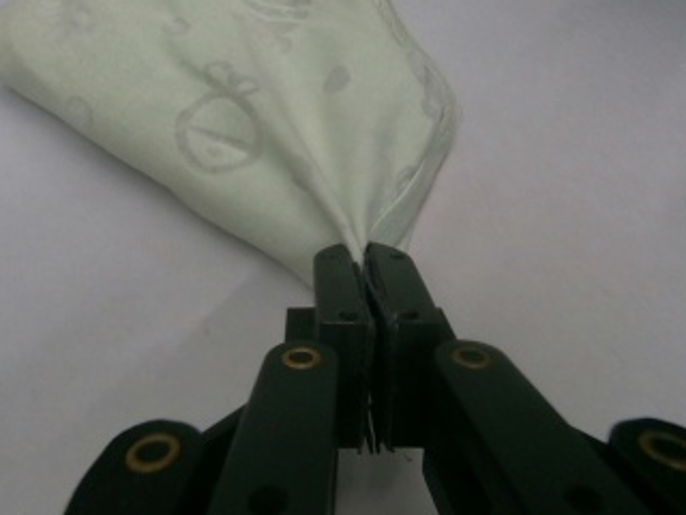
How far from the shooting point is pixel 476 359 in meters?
0.074

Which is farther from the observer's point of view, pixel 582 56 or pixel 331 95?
pixel 582 56

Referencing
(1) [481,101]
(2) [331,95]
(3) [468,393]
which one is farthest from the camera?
(1) [481,101]

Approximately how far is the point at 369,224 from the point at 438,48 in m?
0.098

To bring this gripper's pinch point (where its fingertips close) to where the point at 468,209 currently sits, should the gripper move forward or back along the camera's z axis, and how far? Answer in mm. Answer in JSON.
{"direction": "forward", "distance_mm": 29}

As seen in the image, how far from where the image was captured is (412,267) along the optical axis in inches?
3.75

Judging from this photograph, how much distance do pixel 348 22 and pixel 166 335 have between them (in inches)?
4.68

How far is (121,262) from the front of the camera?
0.131 meters

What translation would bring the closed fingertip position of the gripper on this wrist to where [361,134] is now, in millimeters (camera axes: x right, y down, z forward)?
(3, -41, 14)

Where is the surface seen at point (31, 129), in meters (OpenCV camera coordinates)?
(-0.105, -0.043, 0.148)

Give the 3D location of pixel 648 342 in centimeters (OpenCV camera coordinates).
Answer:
(8.2, 2.3, 13.1)

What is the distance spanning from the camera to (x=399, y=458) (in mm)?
93

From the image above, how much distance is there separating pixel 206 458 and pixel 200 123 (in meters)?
0.096

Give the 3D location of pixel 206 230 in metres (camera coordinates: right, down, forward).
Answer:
(-0.039, -0.008, 0.131)

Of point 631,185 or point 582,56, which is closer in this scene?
point 631,185

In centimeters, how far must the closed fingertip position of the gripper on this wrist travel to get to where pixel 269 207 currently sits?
2.8

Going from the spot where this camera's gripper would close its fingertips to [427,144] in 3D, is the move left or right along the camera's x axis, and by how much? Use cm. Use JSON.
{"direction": "right", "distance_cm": 2.2}

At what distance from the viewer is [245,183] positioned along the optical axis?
11.7 centimetres

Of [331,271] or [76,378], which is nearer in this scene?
[331,271]

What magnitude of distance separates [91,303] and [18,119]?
77 millimetres

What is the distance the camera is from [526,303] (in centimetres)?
13.3

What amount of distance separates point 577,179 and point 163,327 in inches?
5.31

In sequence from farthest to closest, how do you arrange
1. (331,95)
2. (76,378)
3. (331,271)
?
(331,95), (76,378), (331,271)

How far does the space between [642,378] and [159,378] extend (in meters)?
0.126

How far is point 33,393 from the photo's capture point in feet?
0.370

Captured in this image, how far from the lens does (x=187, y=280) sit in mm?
131

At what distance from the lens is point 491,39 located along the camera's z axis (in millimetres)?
180
